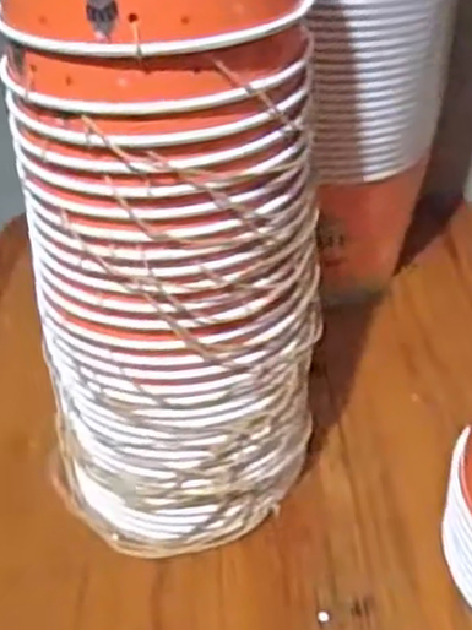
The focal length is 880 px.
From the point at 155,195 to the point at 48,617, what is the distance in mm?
273

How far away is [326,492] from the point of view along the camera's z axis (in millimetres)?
601

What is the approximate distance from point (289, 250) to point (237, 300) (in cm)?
4.2

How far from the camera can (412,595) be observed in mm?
537

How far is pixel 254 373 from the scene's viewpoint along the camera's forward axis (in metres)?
0.510

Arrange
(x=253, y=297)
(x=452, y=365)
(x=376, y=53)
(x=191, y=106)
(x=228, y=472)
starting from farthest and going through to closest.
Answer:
(x=452, y=365) → (x=376, y=53) → (x=228, y=472) → (x=253, y=297) → (x=191, y=106)

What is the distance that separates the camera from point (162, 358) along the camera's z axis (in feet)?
1.602

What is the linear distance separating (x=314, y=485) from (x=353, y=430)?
63mm

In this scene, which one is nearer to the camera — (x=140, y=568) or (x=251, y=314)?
(x=251, y=314)

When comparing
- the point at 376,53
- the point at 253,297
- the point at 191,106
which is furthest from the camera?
the point at 376,53

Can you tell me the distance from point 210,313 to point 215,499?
0.139 m

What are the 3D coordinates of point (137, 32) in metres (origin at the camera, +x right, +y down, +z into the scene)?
(-0.043, -0.125, 0.381)

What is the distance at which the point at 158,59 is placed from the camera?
1.276ft

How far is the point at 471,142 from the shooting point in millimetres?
877

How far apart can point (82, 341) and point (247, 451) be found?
0.405 ft

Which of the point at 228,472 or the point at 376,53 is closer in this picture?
the point at 228,472

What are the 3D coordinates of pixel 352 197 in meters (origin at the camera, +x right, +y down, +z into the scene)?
(0.097, -0.098, 0.735)

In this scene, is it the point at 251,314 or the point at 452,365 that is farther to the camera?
the point at 452,365

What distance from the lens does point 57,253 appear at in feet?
1.550

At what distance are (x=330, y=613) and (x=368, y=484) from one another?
0.104 metres

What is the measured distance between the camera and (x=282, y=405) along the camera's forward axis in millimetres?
539

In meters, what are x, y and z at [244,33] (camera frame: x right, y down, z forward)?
(0.004, -0.130, 0.399)

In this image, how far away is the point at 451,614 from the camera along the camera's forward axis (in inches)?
20.80
